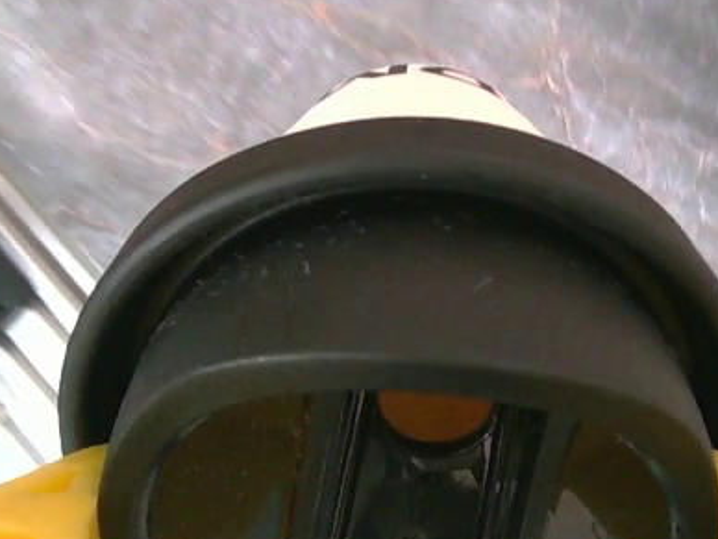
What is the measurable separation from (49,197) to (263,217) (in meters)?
0.382

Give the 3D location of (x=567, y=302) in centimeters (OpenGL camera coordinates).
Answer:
(2.0, -0.3, -6.9)

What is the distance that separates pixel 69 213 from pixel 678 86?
33.4 cm

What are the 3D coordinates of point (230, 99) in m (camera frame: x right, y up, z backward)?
(-0.069, 0.092, -0.392)

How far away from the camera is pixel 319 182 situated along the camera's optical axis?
0.240 feet

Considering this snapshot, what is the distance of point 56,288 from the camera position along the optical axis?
16.69 inches

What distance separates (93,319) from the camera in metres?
0.084

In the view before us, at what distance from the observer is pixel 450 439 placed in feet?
0.264

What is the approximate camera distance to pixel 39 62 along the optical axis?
0.417 meters

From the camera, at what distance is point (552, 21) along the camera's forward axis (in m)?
0.350

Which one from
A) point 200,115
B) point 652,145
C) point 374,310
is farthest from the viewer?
point 200,115

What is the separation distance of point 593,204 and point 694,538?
0.037 metres

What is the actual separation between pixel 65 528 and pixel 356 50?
0.331 meters

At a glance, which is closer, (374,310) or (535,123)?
(374,310)

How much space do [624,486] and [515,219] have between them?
30mm

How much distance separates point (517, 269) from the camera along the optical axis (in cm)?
7.1

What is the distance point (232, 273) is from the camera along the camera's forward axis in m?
0.076

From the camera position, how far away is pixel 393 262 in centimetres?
7.0

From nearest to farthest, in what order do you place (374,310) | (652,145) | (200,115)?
(374,310) → (652,145) → (200,115)

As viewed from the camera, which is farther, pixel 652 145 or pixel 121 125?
pixel 121 125

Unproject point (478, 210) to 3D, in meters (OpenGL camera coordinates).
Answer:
(0.013, 0.006, -0.076)

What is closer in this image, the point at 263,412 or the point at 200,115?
the point at 263,412
